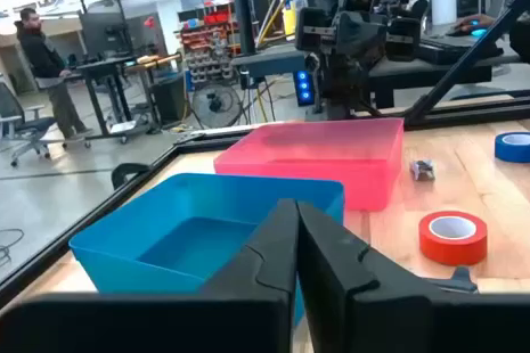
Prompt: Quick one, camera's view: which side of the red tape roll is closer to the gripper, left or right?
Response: left

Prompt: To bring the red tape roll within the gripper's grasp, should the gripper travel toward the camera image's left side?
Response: no

